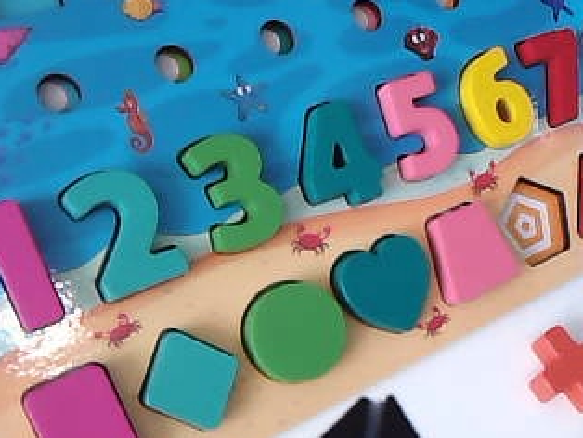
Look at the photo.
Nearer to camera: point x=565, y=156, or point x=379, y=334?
point x=379, y=334
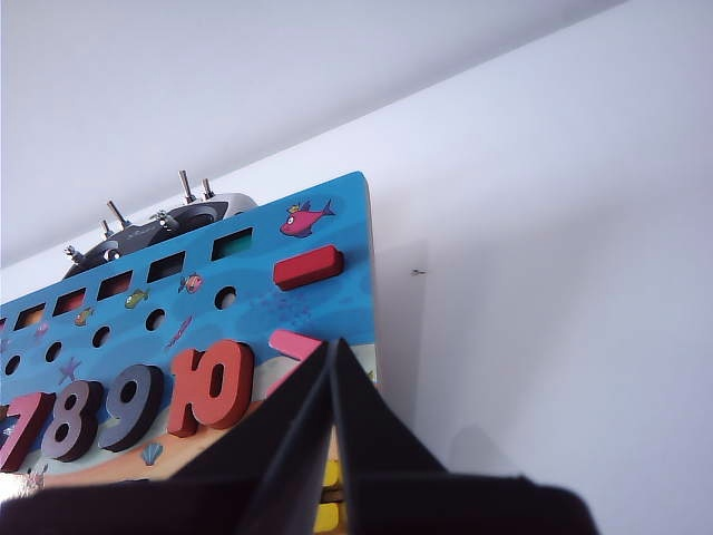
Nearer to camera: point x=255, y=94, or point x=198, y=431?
point x=198, y=431
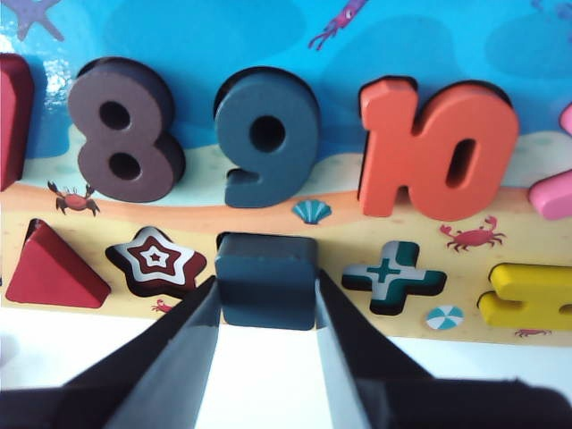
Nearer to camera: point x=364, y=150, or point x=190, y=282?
point x=364, y=150
